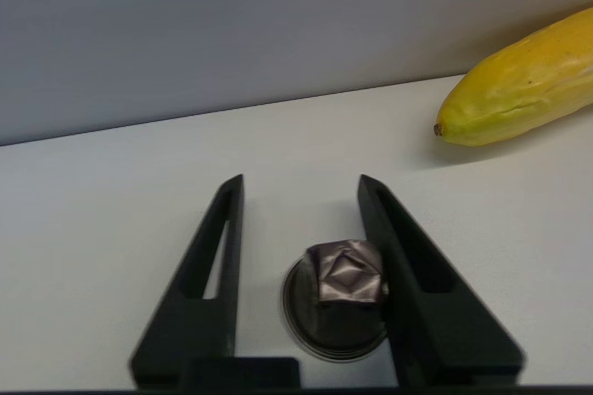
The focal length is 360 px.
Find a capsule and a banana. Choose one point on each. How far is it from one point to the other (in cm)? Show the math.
Capsule: pixel (341, 298), depth ~ 8.3 cm
Banana: pixel (531, 83), depth ~ 12.3 cm
Gap across the image ~ 9.9 cm
Depth gap = 12.3 - 8.3 = 4.0 cm
Total distance = sqrt(gap across the image**2 + depth gap**2) = sqrt(9.9**2 + 4.0**2) = 10.7 cm
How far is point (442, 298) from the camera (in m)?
0.07
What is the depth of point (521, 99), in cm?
12.4
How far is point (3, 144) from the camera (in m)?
0.16
